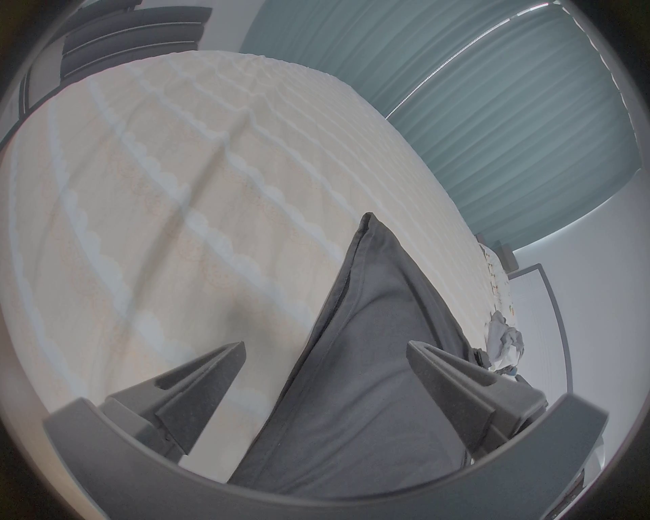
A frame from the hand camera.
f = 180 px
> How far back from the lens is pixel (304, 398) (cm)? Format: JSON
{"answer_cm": 11.3}
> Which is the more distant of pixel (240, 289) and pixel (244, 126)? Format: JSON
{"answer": "pixel (244, 126)"}
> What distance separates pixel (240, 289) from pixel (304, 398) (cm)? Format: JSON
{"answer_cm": 9.6}
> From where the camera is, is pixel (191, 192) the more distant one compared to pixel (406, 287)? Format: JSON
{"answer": false}
